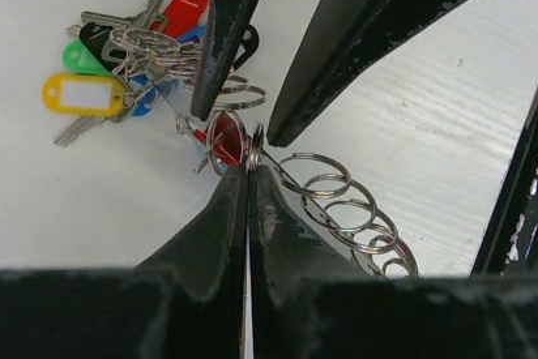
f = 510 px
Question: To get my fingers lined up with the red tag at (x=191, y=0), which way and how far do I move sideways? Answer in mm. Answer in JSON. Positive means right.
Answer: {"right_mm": -32}

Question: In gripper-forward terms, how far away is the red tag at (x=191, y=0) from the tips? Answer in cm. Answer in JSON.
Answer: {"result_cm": 15}

